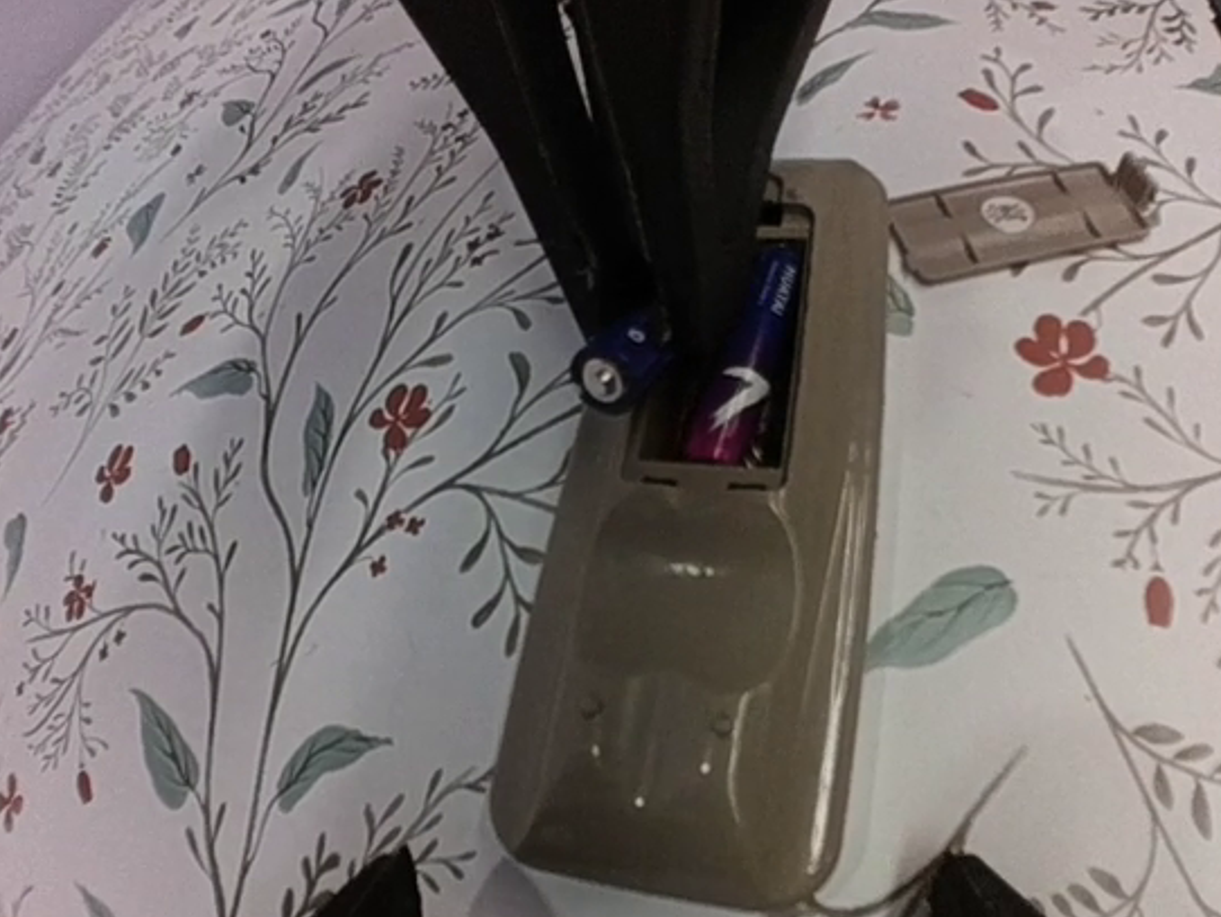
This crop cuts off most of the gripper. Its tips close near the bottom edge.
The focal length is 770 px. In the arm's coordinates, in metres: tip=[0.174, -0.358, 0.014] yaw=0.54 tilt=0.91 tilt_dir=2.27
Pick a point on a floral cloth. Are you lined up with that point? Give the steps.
Floral cloth: pixel (264, 332)
Spot straight below the gripper: (675, 898)
Gap right in the picture: about -0.111 m
Gap up in the picture: about 0.124 m
Picture right, in the arm's axes = (cos(yaw), sin(yaw)) = (cos(0.54), sin(0.54)) = (0.858, 0.514)
Picture up, in the arm's axes = (-sin(yaw), cos(yaw)) = (-0.514, 0.858)
Move = gap right * picture right + gap up * picture up = -0.111 * (0.858, 0.514) + 0.124 * (-0.514, 0.858) = (-0.159, 0.049) m
Goal = tip + move = (0.174, -0.358) + (-0.159, 0.049) = (0.015, -0.309) m
Distance to move = sqrt((-0.159)^2 + 0.049^2) = 0.166 m
Lined up (within 0.02 m)? 0.166 >= 0.02, so no
